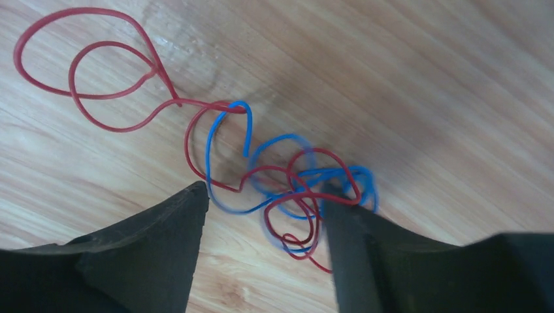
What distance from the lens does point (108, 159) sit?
0.530ft

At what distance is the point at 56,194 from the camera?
18.6 centimetres

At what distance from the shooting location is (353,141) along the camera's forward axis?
0.440 ft

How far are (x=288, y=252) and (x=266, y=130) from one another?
9.5cm

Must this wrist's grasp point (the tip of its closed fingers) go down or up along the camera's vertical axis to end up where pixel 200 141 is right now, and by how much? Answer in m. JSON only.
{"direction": "up", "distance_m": 0.025}

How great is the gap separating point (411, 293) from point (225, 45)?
0.348ft

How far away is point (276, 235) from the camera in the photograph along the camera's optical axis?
0.18m

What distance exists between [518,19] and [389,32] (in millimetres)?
43

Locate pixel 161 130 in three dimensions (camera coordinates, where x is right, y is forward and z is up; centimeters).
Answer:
(-5.8, 14.5, 1.3)

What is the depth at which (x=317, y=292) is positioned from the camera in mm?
214

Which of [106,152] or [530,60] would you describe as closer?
[530,60]

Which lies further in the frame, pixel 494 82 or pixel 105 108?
pixel 105 108

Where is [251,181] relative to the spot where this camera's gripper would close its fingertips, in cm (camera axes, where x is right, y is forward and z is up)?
(-0.7, 0.8, 0.3)

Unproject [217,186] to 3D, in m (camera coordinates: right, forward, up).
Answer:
(-0.033, 0.163, -0.018)

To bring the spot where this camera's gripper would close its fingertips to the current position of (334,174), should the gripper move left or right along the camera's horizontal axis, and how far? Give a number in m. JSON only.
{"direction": "right", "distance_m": 0.037}

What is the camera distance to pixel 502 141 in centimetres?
12.4

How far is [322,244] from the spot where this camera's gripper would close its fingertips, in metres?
0.06

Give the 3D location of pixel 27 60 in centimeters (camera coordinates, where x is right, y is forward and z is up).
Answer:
(-11.7, 13.1, 4.5)

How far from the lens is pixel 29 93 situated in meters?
0.14

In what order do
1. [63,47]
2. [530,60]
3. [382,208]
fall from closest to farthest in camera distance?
[530,60]
[63,47]
[382,208]

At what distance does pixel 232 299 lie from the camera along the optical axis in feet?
0.78

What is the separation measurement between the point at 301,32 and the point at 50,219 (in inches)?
8.69

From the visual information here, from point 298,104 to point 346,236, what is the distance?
0.06 meters

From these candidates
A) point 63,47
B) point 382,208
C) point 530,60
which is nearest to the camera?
point 530,60

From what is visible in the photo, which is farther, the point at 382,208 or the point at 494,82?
the point at 382,208

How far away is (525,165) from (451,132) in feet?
0.13

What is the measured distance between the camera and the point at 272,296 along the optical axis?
0.23 m
